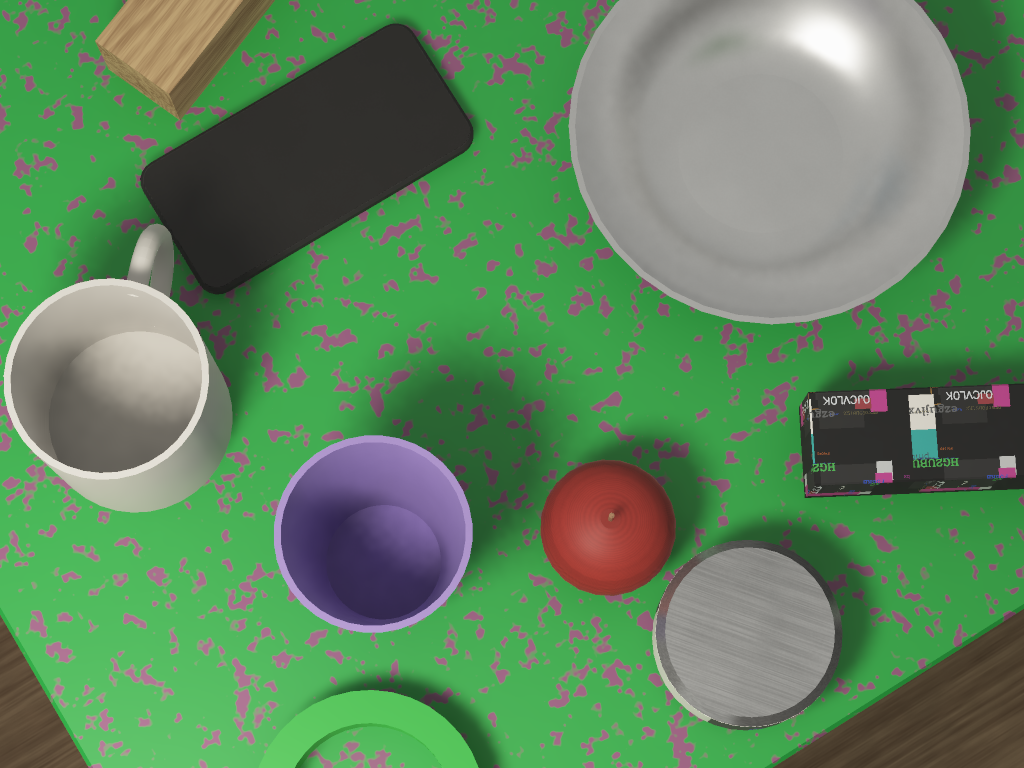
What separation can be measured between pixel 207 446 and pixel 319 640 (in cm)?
10.8

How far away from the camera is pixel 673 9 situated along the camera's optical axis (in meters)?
1.204

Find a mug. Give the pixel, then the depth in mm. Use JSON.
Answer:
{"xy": [120, 387], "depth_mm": 1188}

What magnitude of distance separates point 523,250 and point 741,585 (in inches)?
7.72

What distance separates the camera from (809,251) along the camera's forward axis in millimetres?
1200

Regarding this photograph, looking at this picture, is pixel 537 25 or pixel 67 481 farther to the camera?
pixel 537 25

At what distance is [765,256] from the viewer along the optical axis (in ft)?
3.939

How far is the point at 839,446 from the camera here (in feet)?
3.767

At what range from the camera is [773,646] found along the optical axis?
1135 millimetres

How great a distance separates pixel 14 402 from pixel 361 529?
0.583ft

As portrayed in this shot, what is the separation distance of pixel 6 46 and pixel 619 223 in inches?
12.37

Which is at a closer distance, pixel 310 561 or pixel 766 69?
pixel 310 561

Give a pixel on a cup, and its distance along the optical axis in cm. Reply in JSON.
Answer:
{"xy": [373, 534], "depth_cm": 117.5}

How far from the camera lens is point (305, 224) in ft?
3.936

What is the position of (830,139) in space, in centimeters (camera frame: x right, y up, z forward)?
(15.4, 11.8, 121.3)

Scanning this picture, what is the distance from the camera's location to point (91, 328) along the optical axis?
116.7 cm

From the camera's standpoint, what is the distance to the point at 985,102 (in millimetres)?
1222

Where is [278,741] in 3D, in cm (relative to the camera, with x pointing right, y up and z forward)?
(-10.6, -16.2, 113.6)
